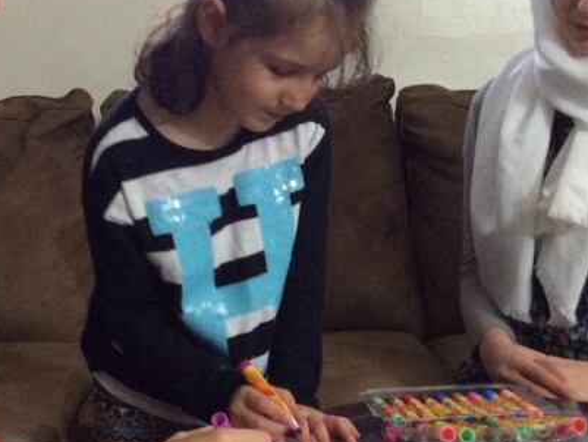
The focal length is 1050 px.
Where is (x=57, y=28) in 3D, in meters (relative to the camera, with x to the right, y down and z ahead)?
(-0.54, -0.44, 2.35)

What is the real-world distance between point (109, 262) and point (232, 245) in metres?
0.16

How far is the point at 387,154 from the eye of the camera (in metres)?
2.16

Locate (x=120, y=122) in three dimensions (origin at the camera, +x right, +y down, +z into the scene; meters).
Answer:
(-0.22, -0.13, 1.33)

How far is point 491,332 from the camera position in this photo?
4.98ft

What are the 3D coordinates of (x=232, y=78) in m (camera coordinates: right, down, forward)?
(-0.08, -0.18, 1.29)

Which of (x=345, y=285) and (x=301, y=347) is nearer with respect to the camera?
(x=301, y=347)

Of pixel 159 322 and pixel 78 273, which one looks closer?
pixel 159 322

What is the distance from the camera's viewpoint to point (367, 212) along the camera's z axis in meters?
2.12

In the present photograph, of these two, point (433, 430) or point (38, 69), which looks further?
point (38, 69)

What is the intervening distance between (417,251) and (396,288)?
107 mm

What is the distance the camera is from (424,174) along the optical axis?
2.18 m

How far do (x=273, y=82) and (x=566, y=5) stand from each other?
49 centimetres

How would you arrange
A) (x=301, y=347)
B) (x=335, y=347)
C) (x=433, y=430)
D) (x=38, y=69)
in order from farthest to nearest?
(x=38, y=69), (x=335, y=347), (x=301, y=347), (x=433, y=430)

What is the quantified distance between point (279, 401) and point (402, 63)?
4.53ft

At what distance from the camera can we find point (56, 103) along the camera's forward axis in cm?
217

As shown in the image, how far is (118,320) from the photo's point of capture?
4.36 ft

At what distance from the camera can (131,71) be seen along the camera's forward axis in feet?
7.78

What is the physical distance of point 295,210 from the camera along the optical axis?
142cm

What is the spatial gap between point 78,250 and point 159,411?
2.51 feet

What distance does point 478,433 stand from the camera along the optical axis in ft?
3.73

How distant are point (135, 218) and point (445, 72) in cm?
128

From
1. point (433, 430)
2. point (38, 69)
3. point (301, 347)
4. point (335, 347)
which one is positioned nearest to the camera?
point (433, 430)
